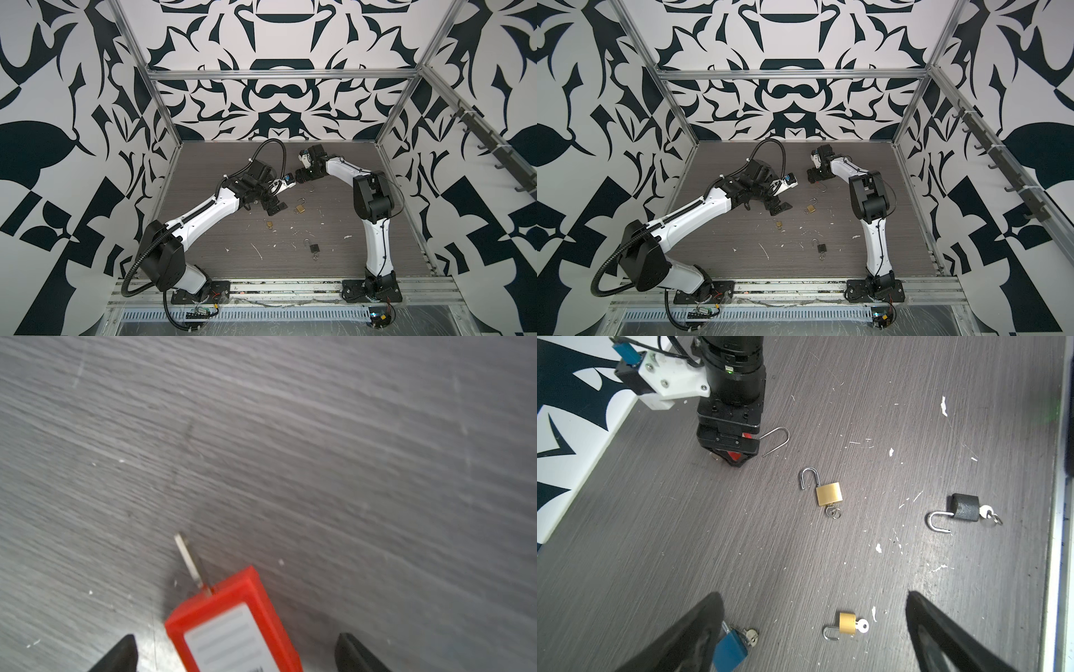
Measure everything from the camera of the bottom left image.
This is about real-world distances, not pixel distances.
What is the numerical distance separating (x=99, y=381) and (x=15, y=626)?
12.6 centimetres

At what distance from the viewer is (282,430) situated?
10.5 centimetres

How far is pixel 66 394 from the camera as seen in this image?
0.345 feet

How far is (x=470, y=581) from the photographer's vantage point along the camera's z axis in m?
0.105

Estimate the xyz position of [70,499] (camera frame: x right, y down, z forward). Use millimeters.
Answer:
(-98, -2, 104)

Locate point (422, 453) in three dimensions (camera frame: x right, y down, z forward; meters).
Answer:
(0.063, -0.019, 0.106)

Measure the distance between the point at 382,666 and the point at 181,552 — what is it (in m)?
0.086

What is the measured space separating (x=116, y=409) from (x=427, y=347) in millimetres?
138

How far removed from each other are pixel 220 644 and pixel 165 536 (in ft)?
0.168

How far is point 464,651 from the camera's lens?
0.343ft

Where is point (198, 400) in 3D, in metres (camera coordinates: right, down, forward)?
(-0.033, -0.045, 0.105)

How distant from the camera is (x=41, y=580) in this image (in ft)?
0.340

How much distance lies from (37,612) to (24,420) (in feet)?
0.303

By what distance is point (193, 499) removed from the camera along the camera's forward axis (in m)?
0.105

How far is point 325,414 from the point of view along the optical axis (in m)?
0.106

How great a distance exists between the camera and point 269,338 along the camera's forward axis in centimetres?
10.6

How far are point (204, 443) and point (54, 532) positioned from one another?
0.286 feet

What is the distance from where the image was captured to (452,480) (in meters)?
0.106
